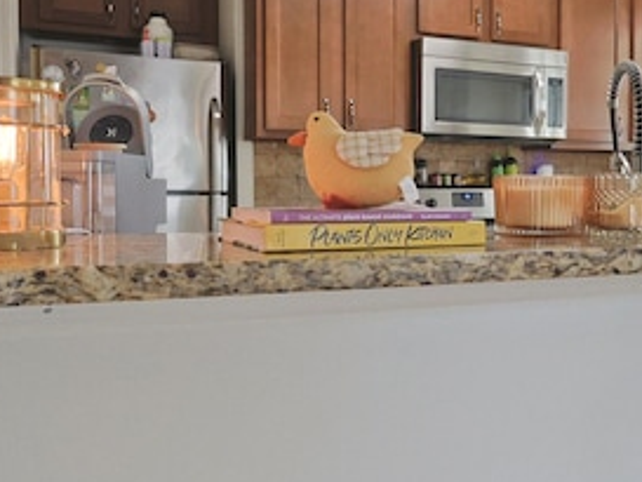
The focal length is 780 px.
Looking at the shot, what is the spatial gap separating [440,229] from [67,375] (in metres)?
0.41

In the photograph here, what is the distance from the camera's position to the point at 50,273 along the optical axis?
0.66 m

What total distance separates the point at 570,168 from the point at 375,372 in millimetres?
3366

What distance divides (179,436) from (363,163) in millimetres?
361

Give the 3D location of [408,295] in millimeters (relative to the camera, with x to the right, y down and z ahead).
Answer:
(111, 67, 972)

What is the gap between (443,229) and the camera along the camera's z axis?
83 cm

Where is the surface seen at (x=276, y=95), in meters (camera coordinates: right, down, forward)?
(-0.17, -0.61, 3.35)

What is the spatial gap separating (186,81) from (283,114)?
0.41m

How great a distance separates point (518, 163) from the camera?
388 centimetres

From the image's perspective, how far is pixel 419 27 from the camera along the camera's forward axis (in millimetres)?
3553

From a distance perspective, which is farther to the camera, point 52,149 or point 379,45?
point 379,45

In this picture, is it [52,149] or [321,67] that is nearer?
[52,149]

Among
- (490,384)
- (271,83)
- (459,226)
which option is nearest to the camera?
(459,226)

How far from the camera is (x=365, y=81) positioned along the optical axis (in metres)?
3.49

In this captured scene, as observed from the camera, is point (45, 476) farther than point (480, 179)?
No

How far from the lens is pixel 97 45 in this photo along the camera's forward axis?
3736 mm

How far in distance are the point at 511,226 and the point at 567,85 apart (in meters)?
2.97

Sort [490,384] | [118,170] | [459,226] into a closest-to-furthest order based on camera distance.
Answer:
[459,226], [490,384], [118,170]

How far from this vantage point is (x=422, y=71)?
3488mm

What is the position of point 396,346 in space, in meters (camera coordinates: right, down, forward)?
(0.10, 0.13, 0.97)

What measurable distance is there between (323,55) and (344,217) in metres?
2.73

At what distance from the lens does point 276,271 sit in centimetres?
71

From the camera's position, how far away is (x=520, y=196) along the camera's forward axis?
1.07 metres
